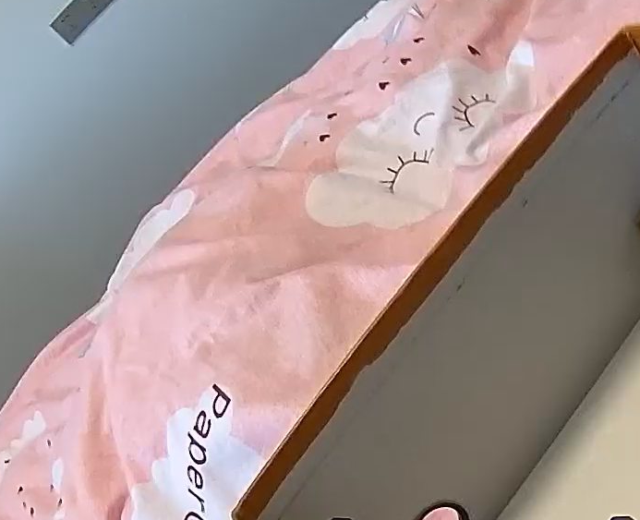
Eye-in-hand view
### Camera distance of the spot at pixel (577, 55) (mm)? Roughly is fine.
Maybe 479 millimetres.

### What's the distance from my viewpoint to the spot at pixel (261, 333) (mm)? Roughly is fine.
I'd estimate 418 millimetres.

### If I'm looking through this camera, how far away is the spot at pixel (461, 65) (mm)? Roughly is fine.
The camera is 584 millimetres from the spot at pixel (461, 65).

